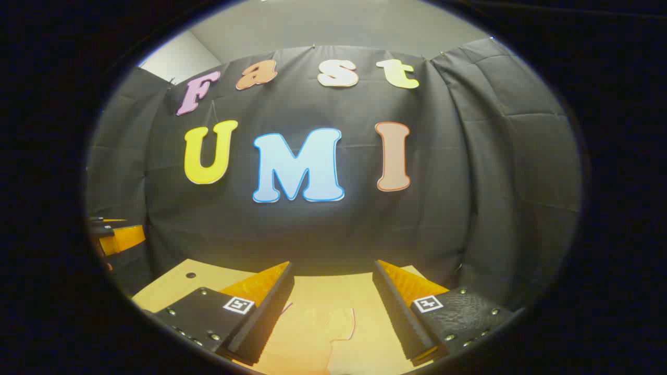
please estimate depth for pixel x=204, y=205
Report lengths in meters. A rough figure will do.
That's 0.65 meters.
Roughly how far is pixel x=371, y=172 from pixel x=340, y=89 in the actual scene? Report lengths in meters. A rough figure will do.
Estimated: 0.47 meters.
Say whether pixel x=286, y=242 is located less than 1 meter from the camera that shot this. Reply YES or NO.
YES.
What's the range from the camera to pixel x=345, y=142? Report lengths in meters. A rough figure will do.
Depth: 0.66 meters.
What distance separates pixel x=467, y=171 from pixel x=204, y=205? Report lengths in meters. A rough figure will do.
Roughly 1.29 meters in a straight line.
